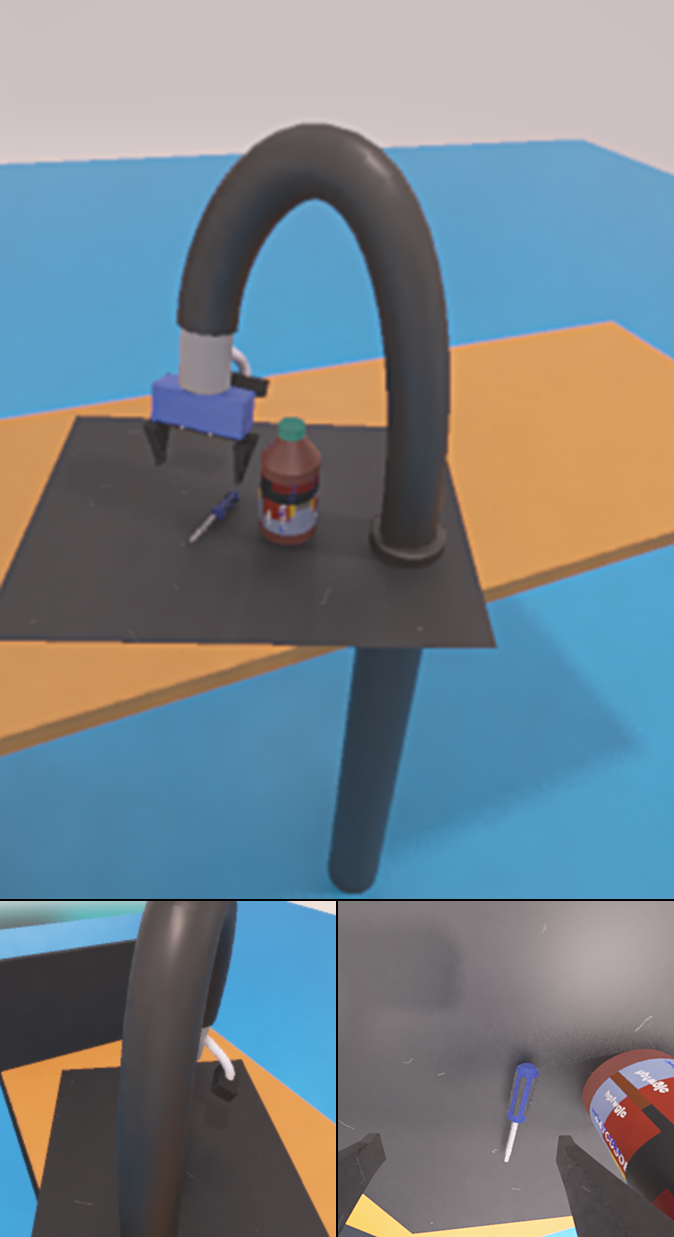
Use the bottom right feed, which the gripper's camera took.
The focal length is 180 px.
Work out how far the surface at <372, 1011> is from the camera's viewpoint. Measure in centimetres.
Close to 11.2cm.
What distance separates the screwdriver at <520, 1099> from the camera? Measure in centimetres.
I'd say 12.6cm.
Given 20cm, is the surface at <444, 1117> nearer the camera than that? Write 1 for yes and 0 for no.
1
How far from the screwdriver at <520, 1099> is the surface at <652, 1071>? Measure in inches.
That's roughly 3.0in.
